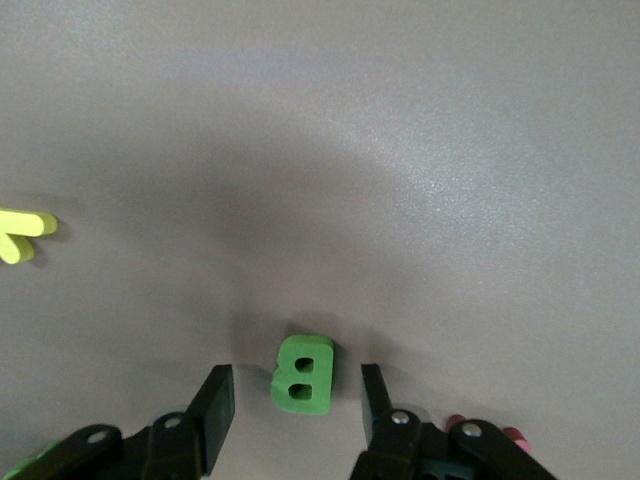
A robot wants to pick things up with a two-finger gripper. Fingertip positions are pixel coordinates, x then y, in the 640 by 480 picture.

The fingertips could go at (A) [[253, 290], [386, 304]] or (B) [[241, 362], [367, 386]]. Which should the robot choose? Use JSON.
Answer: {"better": "B", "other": "misses"}

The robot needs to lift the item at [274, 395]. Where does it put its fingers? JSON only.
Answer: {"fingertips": [[246, 369], [358, 375]]}

